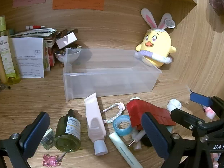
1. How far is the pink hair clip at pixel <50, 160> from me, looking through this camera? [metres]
0.138 m.
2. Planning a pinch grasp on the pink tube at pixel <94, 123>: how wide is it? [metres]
0.032 m.
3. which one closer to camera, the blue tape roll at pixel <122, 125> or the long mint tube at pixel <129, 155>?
The long mint tube.
